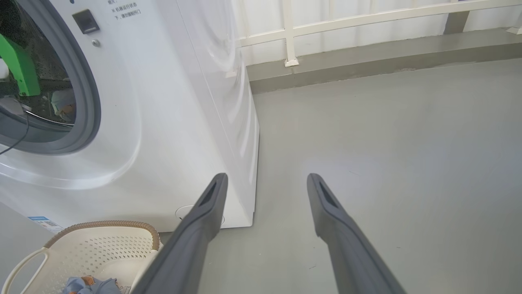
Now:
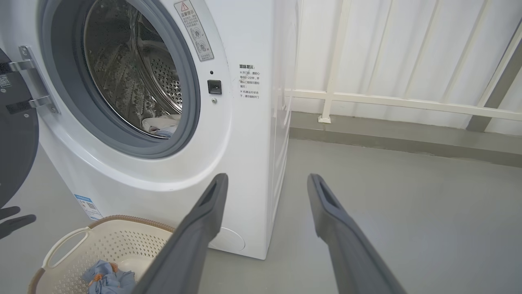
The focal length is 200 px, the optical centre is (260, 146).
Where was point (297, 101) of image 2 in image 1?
[258, 50]
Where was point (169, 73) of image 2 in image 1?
hidden
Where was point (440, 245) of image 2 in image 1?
[437, 158]
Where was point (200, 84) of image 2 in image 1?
[68, 24]
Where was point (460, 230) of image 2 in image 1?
[456, 138]
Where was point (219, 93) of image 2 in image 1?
[96, 28]
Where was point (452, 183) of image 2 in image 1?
[439, 92]
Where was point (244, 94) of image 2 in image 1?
[120, 13]
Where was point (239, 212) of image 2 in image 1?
[200, 183]
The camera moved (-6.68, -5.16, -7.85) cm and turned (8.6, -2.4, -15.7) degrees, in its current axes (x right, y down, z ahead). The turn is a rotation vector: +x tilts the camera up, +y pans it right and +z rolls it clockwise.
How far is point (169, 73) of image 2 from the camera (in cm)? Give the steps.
In image 1: hidden, so can't triangulate
Depth ≈ 63.9 cm
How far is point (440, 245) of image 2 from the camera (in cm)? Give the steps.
In image 1: (437, 158)
Lens distortion: too large to triangulate
Depth ≈ 54.5 cm
